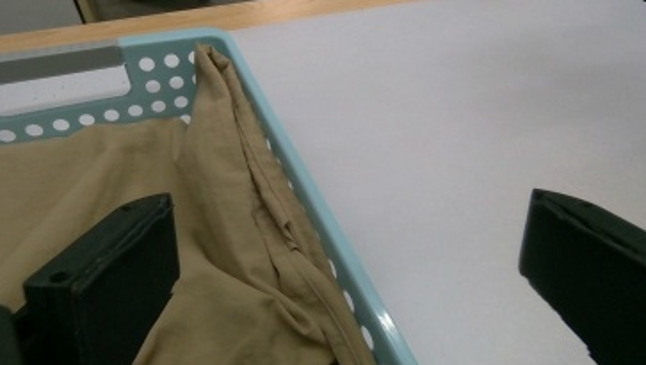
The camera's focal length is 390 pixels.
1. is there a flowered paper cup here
no
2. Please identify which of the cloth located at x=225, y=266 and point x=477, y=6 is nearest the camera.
the cloth located at x=225, y=266
